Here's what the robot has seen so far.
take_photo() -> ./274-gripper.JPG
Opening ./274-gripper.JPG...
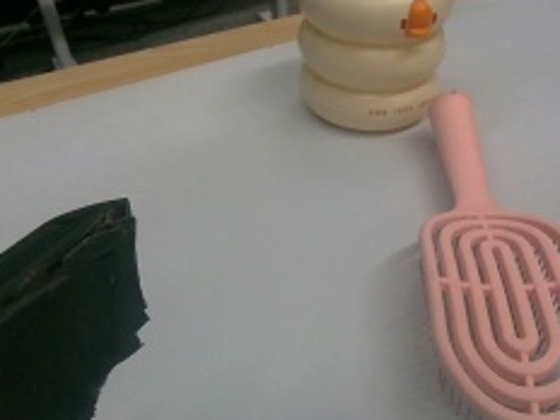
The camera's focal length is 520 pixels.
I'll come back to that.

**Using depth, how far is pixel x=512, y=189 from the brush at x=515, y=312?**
approx. 128 millimetres

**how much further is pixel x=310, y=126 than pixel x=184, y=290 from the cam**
approx. 106 millimetres

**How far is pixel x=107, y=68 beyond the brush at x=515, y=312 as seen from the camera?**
approx. 279 millimetres

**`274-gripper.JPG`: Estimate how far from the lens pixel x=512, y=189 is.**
approx. 312 millimetres

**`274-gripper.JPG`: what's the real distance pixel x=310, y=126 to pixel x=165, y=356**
approx. 196 millimetres

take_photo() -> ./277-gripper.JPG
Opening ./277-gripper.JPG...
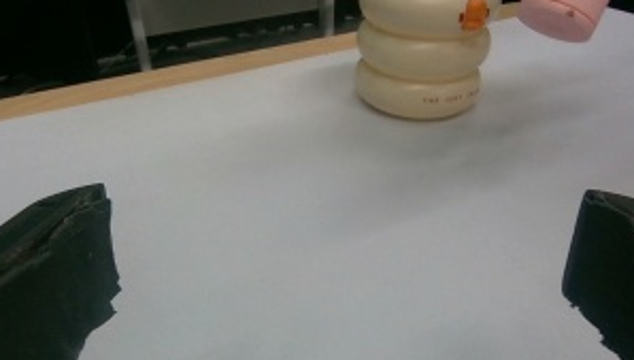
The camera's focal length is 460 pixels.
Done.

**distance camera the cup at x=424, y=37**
approx. 325 millimetres

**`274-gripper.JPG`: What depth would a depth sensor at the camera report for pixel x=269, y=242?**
approx. 288 millimetres

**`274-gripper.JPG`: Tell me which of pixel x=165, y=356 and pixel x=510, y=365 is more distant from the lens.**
pixel x=165, y=356

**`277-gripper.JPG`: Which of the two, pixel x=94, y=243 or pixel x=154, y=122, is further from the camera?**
pixel x=154, y=122

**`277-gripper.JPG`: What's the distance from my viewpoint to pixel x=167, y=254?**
approx. 242 millimetres

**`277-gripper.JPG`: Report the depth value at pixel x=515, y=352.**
approx. 200 millimetres

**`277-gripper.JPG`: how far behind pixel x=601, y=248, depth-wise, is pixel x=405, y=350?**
approx. 115 millimetres

